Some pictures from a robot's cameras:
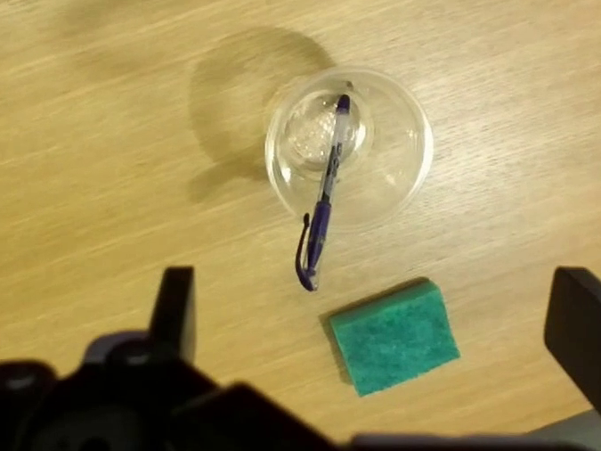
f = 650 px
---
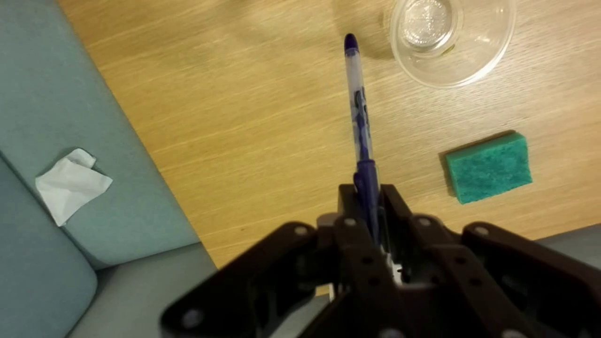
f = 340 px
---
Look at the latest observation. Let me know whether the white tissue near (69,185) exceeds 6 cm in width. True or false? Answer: true
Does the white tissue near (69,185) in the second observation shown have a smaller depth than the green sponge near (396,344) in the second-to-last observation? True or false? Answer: false
